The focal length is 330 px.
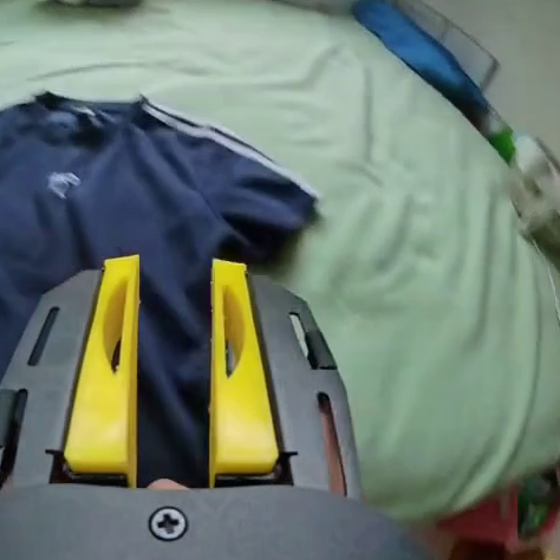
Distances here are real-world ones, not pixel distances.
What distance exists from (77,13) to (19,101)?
0.712 m

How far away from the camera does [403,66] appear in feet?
3.542

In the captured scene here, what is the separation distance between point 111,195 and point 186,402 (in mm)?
304

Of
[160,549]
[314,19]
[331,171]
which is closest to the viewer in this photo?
[160,549]

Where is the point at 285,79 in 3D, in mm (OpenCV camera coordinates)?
(38, -484, 733)

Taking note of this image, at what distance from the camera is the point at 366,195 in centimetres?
56.5

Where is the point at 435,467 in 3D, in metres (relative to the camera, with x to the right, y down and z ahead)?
(0.231, 0.250, 0.405)

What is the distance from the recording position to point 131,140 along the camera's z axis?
0.475 m

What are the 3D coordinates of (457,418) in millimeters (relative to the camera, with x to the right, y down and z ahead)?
(270, 194, 438)

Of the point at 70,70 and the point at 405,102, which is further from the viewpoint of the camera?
the point at 405,102

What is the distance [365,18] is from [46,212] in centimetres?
164.1

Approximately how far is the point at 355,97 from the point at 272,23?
53.1cm

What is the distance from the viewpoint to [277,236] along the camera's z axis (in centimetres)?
42.1

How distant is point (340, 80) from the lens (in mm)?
826

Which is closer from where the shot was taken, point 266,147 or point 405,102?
point 266,147

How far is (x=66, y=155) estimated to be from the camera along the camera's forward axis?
0.420 m

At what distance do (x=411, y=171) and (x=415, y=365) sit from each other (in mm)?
419

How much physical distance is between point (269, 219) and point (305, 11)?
4.429ft

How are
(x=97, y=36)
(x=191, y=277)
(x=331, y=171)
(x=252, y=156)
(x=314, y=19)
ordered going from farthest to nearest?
(x=314, y=19) → (x=97, y=36) → (x=331, y=171) → (x=252, y=156) → (x=191, y=277)

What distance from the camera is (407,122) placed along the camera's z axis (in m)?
0.802

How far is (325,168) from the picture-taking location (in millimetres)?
564

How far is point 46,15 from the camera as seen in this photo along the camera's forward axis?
2.339 ft

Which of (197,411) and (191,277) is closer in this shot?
(197,411)
